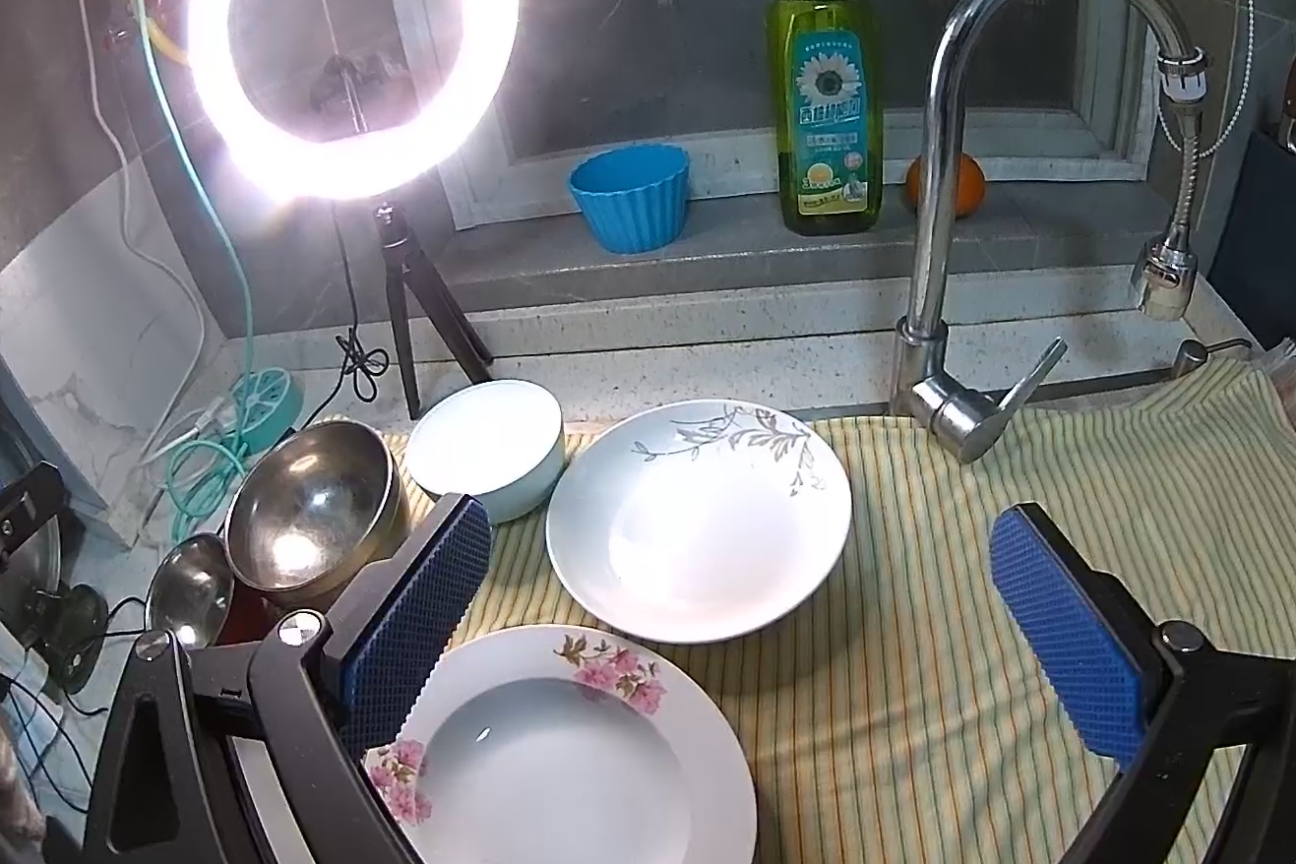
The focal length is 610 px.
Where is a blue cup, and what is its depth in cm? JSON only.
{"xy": [631, 196], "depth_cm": 49.0}
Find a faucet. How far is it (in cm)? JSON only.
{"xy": [941, 260], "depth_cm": 35.0}
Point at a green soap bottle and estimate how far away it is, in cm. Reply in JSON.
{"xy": [823, 102], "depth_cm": 44.9}
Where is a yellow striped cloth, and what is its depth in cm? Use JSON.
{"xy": [980, 693], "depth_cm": 26.0}
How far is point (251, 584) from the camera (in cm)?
25.8
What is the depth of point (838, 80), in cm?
43.8
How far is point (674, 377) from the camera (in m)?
0.535
